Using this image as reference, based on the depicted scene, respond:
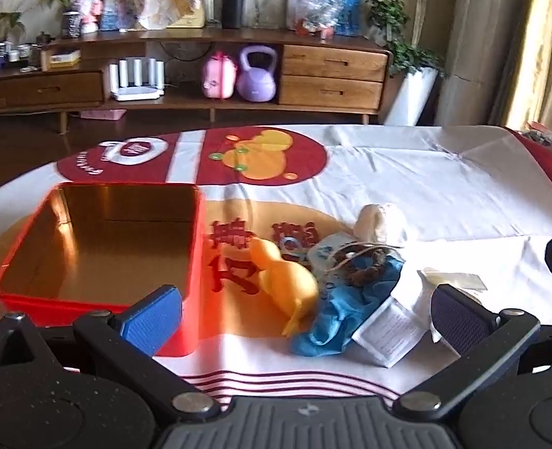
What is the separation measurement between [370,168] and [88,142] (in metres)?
1.529

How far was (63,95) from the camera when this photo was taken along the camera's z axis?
1597mm

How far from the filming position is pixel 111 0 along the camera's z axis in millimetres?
1615

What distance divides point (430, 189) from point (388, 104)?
143.4cm

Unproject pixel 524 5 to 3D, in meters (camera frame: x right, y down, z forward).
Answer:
(1.167, -1.022, 1.337)

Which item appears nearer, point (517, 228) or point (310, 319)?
point (310, 319)

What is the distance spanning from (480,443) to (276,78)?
182.2 cm

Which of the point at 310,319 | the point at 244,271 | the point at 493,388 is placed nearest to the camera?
the point at 493,388

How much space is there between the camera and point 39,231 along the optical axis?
0.362 meters

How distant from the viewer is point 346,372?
307mm

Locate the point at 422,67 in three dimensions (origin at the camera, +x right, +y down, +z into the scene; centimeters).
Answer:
(72.2, -77.7, 171.4)

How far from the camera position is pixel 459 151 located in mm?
697

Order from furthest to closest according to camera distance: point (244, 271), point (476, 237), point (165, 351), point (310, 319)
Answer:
1. point (476, 237)
2. point (244, 271)
3. point (310, 319)
4. point (165, 351)

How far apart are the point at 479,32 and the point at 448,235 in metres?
1.635

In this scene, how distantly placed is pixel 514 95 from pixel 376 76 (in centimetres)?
70.2

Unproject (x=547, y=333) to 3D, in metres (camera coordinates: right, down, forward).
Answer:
(0.068, 0.030, 0.079)

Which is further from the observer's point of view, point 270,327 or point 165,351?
point 270,327

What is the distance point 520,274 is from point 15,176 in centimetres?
179.2

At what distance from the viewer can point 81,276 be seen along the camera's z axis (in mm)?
368

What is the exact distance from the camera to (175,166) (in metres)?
0.577

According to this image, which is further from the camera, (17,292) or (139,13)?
(139,13)

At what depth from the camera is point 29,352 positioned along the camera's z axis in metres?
0.074

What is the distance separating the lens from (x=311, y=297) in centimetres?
34.0
